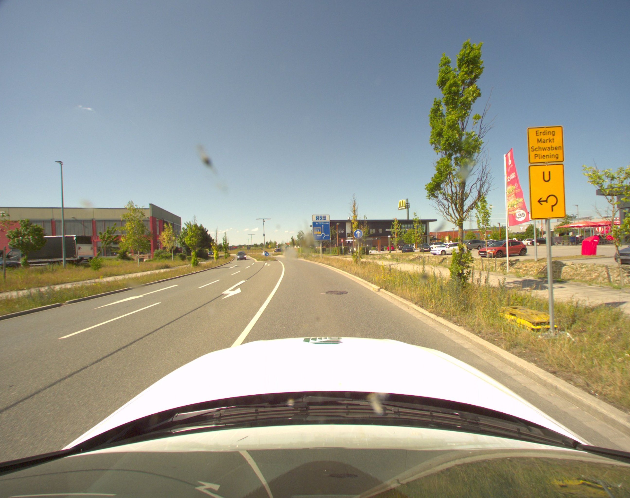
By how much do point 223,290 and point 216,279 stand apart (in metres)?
4.94

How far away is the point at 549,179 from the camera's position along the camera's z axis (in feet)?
12.9

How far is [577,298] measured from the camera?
4.99 m

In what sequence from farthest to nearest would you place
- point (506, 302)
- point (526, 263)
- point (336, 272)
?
1. point (526, 263)
2. point (336, 272)
3. point (506, 302)

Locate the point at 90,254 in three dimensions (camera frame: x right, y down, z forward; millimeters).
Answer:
(-25888, 750, 26591)

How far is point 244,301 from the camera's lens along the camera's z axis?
7158mm

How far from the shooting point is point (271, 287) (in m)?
9.84

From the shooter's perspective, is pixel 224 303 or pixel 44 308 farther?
pixel 44 308

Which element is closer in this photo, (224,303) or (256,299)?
(224,303)

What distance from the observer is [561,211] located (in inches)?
155

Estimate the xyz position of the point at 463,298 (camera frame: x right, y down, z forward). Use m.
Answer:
(3.23, 1.14, 5.29)

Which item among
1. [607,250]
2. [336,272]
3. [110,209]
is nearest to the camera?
[336,272]

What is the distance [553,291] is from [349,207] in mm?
12489

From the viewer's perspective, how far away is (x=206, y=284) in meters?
11.7

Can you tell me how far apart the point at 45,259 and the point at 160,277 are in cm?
1975

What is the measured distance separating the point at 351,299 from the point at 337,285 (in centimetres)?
275

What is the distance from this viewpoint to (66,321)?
587 centimetres

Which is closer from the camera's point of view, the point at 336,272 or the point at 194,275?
the point at 336,272

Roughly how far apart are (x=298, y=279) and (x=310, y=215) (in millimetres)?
21360

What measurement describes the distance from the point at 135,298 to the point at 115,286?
13.7 feet

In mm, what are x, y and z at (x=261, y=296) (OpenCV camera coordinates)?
(-1912, 1598, 7782)

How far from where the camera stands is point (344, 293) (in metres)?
7.90

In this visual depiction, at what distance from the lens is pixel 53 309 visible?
7646 mm
